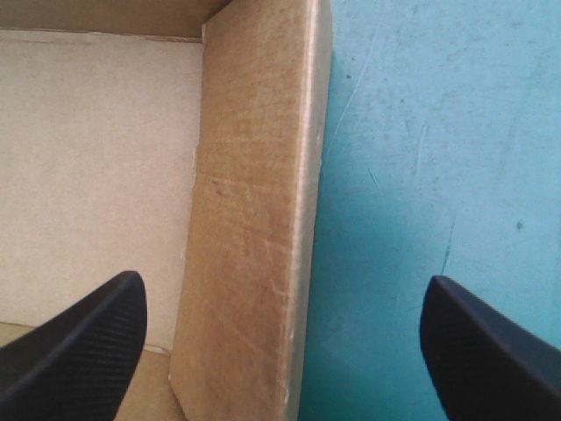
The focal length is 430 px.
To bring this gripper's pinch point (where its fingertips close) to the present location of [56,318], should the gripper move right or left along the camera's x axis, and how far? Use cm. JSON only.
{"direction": "left", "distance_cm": 4.8}

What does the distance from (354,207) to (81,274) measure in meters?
0.168

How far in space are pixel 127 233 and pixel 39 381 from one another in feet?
0.634

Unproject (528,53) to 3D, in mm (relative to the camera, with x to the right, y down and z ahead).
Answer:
(127, -70, 223)

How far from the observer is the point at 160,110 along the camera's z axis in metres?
0.254

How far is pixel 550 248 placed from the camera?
0.726 feet

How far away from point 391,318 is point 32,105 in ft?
0.803

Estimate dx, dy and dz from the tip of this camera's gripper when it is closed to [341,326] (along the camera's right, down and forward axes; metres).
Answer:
(0.033, 0.043, 0.116)

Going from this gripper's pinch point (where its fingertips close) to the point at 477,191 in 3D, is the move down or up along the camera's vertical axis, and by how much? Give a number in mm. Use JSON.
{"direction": "up", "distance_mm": 31}

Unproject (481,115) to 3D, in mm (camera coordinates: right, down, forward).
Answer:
(105, -39, 227)

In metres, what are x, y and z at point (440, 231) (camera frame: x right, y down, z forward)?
(0.085, 0.022, 0.230)

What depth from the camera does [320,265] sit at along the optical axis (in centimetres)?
24.1

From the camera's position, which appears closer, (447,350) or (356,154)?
(447,350)

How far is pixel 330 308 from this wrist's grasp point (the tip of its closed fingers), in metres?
0.125

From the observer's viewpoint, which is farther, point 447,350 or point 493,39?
point 493,39

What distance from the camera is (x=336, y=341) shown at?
23.9 cm

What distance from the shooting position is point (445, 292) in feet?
0.351

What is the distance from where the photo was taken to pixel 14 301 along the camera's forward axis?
0.270 meters

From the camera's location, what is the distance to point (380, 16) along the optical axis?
0.236 meters

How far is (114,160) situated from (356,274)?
155mm

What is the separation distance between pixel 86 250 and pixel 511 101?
0.252 m

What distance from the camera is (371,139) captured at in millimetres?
236

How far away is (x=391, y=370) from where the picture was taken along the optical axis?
9.22 inches

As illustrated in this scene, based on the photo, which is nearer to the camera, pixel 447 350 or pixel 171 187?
pixel 447 350

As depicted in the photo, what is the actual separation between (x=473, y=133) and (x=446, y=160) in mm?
19
